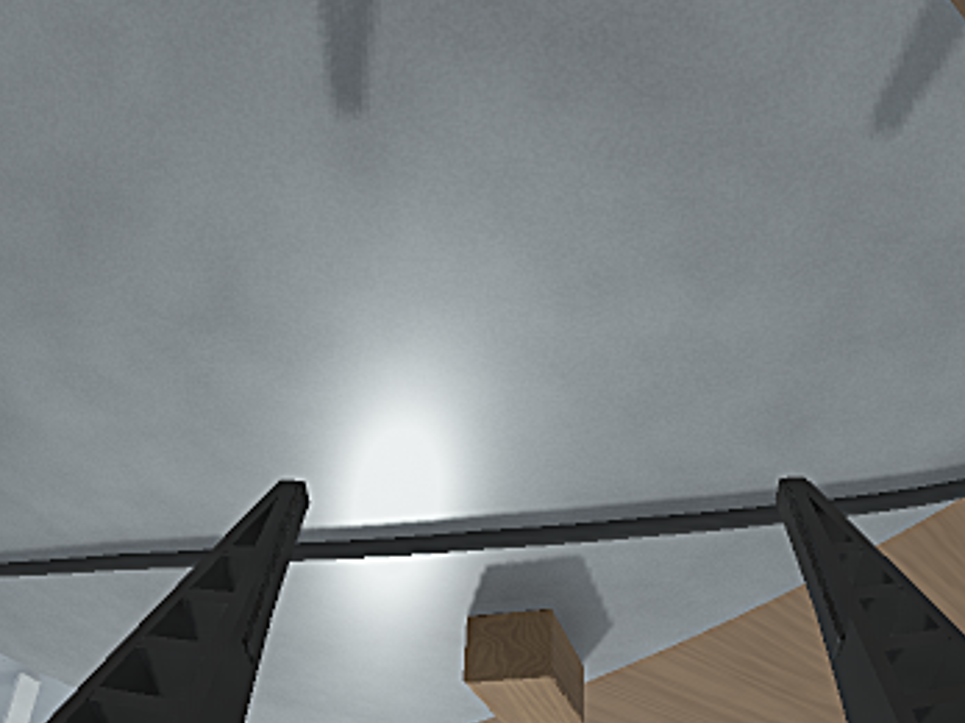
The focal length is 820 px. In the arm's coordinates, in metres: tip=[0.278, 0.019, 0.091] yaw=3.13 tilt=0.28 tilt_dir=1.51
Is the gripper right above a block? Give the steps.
Block: pixel (524, 668)
Going straight down, the gripper lands at: (543, 351)
Error right in the image ≈ -0.006 m
Error up in the image ≈ -0.103 m
Image right, in the arm's axes = (cos(yaw), sin(yaw)) = (cos(3.13), sin(3.13)) = (-1.000, 0.012)
Image up, in the arm's axes = (-sin(yaw), cos(yaw)) = (-0.012, -1.000)
Move = error right × image right + error up × image up = -0.006 × (-1.000, 0.012) + (-0.103) × (-0.012, -1.000) = (0.007, 0.103) m
New position = tip + move = (0.278, 0.019) + (0.007, 0.103) = (0.285, 0.122) m
Length of the move = √(0.007² + 0.103²) = 0.103 m
Lined up (within 0.02 m)? 0.103 ≥ 0.02, so no
